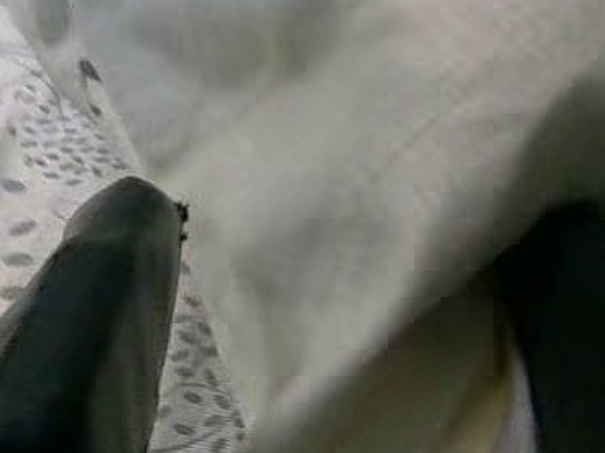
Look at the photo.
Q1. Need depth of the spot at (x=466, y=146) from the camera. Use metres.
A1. Somewhere near 0.066 m.

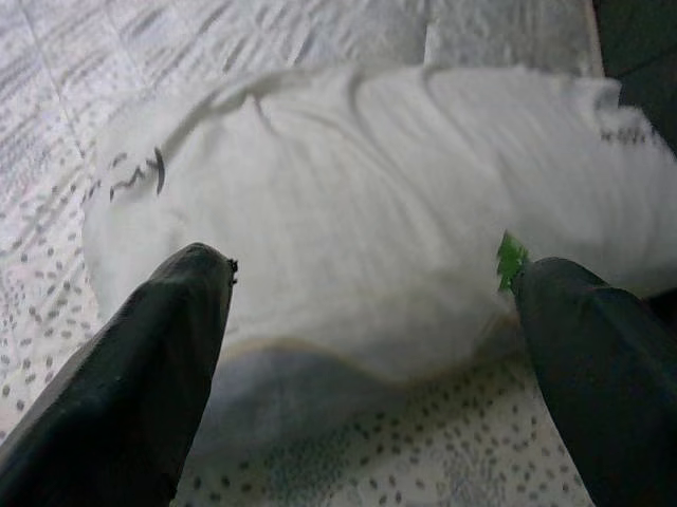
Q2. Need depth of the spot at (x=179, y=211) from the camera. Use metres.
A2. Somewhere near 0.290 m.

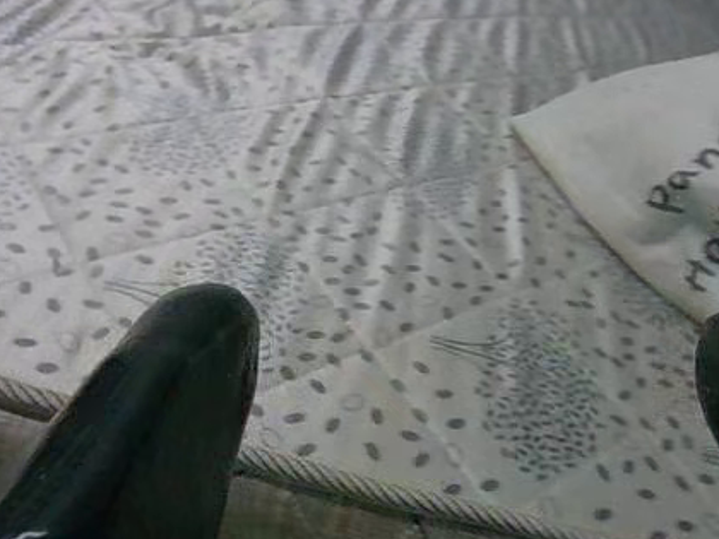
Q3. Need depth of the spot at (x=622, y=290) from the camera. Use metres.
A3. Somewhere near 0.412 m.

